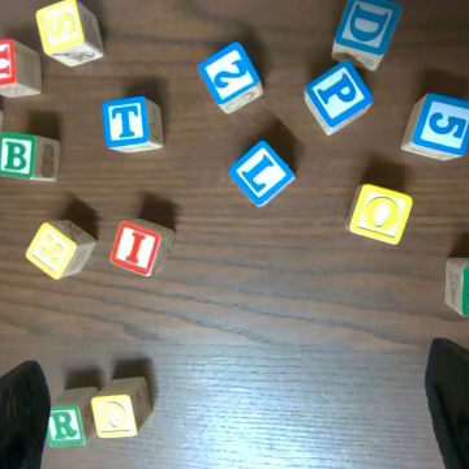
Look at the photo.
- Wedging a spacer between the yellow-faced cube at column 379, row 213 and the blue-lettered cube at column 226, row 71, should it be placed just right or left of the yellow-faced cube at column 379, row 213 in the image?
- Left
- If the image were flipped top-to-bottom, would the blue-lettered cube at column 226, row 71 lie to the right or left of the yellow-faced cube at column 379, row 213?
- Left
